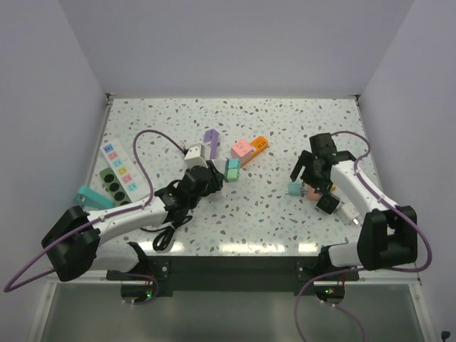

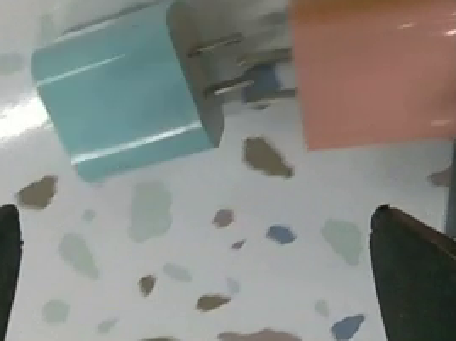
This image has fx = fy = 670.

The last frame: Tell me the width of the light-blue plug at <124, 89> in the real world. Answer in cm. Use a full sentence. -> The real-world width of the light-blue plug at <124, 89> is close to 5.2 centimetres.
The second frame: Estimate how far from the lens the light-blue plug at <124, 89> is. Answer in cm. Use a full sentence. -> The light-blue plug at <124, 89> has a depth from the camera of 17.9 centimetres.
